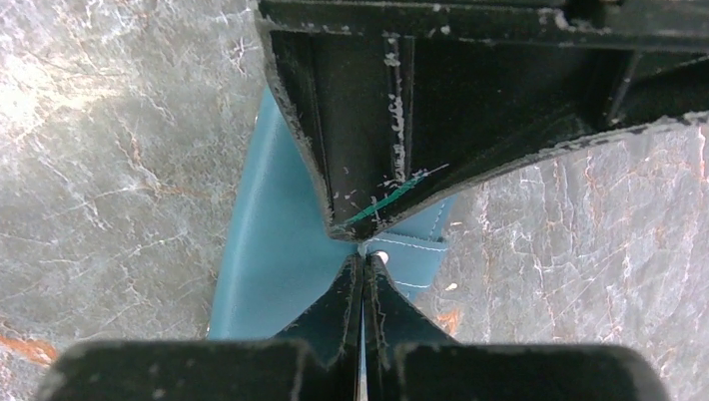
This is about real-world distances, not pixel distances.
From the point at [511, 160] to the point at [364, 119] it is 33 mm.
From the point at [329, 12] to the point at [305, 254] it is 99 mm.
From the point at [135, 191] to the point at [199, 208] it is 19 mm.
The camera sees the point at [329, 12] at a depth of 67 mm.
The z-distance from the camera to the point at [305, 254] is 152 mm.
